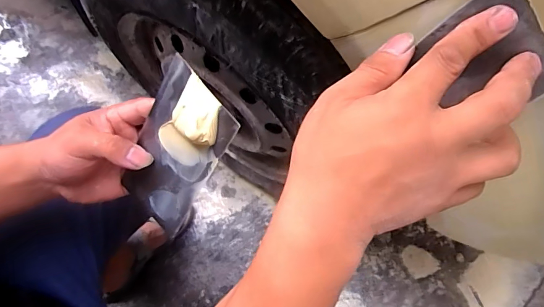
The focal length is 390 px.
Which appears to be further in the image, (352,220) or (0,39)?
(0,39)

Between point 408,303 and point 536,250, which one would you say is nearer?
point 536,250

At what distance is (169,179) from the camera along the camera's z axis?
0.326m

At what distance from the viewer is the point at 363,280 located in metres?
0.823

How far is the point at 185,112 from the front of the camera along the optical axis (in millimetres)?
289

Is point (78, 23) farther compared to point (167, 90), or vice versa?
point (78, 23)

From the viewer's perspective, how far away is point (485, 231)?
391mm

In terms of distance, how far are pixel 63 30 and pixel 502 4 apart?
119.1cm

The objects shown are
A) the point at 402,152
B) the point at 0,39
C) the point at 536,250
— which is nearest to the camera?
the point at 402,152

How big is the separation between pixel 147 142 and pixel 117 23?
35.3cm

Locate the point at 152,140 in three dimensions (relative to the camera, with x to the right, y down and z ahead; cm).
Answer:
(-10.0, -1.1, 32.8)

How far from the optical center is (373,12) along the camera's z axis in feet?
0.803

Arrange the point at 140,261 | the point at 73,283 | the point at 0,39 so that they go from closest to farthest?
the point at 73,283
the point at 140,261
the point at 0,39

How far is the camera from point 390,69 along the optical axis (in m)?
0.225

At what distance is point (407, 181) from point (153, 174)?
8.39 inches

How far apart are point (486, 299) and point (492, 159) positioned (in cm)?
73.7

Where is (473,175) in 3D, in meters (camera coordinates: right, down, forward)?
(0.110, 0.012, 0.215)

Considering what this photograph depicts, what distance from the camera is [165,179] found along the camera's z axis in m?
0.328

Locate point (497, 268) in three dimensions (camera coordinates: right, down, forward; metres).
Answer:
(0.474, 0.240, 0.826)

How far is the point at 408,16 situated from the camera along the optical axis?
0.785 ft

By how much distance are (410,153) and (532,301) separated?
81.8 centimetres

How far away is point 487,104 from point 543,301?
2.693 ft

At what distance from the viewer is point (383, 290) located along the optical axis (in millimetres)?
812
